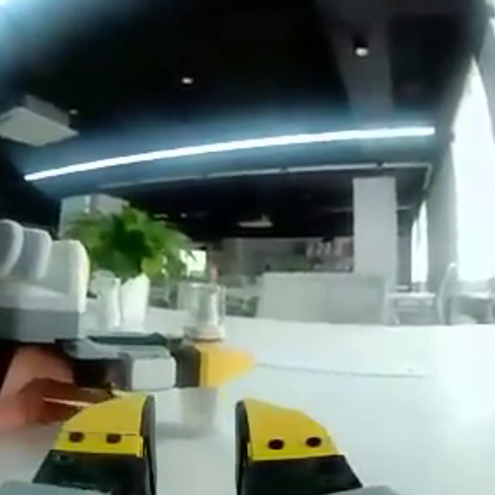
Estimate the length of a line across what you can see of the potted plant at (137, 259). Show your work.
Real span ≈ 25.0 cm
Edges: (106, 273), (188, 238)
Span in pixels = √((188 − 106)² + (273 − 238)²) = 89 px
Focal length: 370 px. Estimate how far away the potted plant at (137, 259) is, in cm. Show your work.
Distance from the camera = focal length × real span ÷ span in pixels = 370 × 25.0 ÷ 89 = 103.9 cm
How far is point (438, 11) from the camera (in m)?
2.088
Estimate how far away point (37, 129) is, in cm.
391.6
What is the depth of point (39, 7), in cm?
229.3
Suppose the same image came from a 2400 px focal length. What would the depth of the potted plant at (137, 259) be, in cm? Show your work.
Distance from the camera = focal length × real span ÷ span in pixels = 2400 × 25.0 ÷ 89 = 674.2 cm
